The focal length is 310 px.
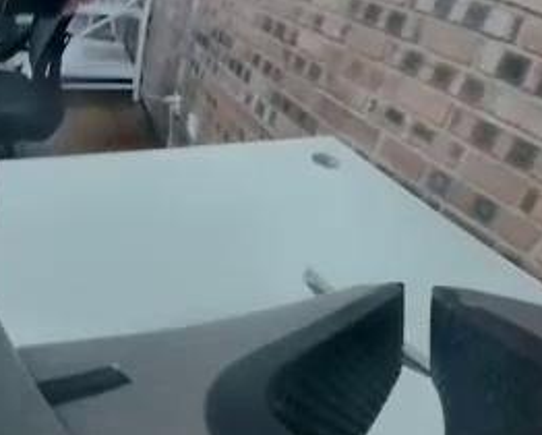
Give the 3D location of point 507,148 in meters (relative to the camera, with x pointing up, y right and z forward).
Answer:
(0.090, 0.350, 0.369)

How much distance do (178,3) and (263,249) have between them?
1.615 meters

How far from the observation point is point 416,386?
0.271 metres

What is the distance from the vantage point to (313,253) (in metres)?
0.410

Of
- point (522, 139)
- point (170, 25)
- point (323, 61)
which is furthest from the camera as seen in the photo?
point (170, 25)

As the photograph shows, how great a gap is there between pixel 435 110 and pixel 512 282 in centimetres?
31.6

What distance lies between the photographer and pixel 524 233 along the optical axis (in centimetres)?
38.4

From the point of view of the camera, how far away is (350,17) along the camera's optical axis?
1.859ft

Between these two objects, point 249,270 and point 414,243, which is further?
point 414,243

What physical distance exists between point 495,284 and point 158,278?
42.1cm

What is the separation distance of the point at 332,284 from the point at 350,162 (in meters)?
0.301

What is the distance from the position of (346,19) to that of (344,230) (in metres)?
0.462

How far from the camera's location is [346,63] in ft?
1.991

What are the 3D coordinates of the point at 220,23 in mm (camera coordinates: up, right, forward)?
(689, -240, 1086)

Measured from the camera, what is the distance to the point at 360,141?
0.625 m

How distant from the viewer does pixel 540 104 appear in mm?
305

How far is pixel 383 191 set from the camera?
53.4 cm

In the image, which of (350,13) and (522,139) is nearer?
(522,139)

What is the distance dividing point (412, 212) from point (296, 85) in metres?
0.461

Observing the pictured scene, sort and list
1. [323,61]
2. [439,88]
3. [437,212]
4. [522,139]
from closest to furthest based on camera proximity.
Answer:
[522,139], [439,88], [437,212], [323,61]

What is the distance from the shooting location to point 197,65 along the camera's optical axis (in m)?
1.306

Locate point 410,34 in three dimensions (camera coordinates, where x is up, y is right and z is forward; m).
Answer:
(0.328, 0.231, 0.456)

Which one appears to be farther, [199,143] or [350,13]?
[199,143]
